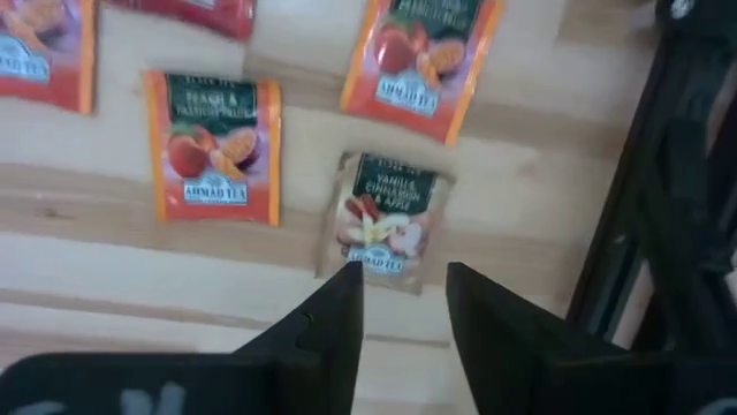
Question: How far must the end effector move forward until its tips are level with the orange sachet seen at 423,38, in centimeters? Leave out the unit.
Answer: 10.9

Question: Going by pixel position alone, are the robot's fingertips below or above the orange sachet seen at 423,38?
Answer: below

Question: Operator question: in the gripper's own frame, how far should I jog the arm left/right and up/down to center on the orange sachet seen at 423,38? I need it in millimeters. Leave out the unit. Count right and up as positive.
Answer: (15, 70)

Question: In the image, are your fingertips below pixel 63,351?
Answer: no

